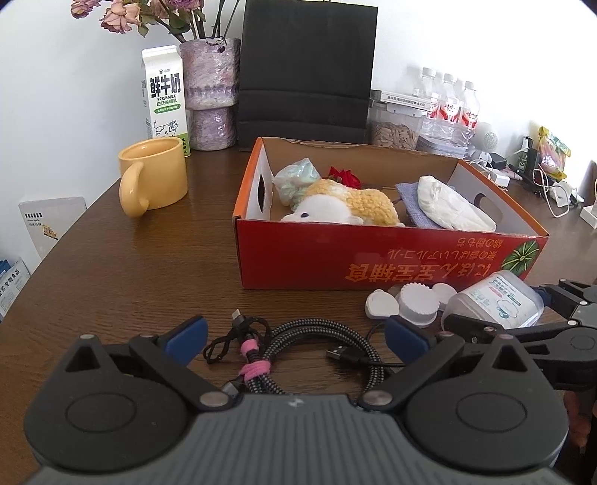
The additional distance from the camera to the milk carton at column 166, row 101, beyond the yellow mug at column 153, row 179, is 106 millimetres.
From the viewpoint of this photo, the white cloth at column 452, row 209 is 276 millimetres away.
The direct distance between the white cloth at column 452, row 209 and the red box at column 373, row 261 works out to 139 millimetres.
